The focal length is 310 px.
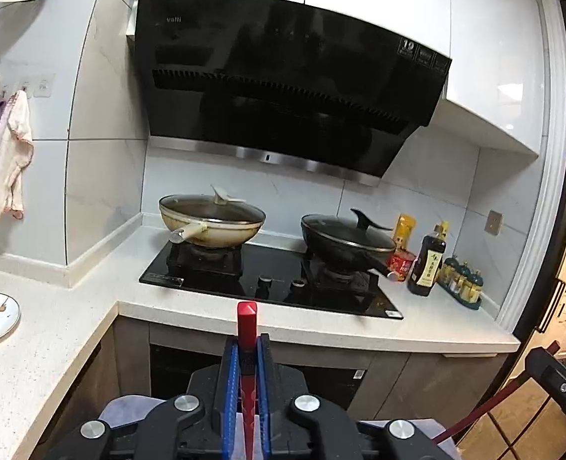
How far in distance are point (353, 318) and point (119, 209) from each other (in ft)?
2.637

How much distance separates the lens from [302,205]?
1228 mm

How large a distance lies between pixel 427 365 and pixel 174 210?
34.26 inches

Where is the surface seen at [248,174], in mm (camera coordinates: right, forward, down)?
(-129, 1171, -214)

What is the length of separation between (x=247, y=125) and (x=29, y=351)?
2.973ft

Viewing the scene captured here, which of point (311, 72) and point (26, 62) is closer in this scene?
point (26, 62)

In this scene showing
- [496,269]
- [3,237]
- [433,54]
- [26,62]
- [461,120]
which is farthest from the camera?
[496,269]

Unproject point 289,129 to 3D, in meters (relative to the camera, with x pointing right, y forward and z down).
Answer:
(0.027, 1.017, -0.343)

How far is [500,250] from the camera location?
3.406ft

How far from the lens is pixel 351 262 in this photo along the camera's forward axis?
34.78 inches

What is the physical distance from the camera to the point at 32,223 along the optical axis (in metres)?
0.556

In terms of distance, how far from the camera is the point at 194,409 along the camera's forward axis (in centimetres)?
6.6

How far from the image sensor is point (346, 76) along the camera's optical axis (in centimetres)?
77.3

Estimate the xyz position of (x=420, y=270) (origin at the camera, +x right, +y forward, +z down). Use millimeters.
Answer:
(513, 1053, 138)

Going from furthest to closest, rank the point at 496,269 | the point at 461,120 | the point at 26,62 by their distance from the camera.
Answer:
the point at 496,269 > the point at 461,120 > the point at 26,62

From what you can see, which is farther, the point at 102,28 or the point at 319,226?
the point at 319,226

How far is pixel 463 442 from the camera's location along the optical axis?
1005 mm

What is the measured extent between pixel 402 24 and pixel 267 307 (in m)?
0.888

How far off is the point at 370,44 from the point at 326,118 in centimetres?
32.4

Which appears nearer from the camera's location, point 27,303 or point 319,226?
point 27,303

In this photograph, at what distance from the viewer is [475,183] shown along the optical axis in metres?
1.256

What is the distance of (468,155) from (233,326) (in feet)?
4.261

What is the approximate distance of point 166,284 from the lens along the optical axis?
2.436 ft
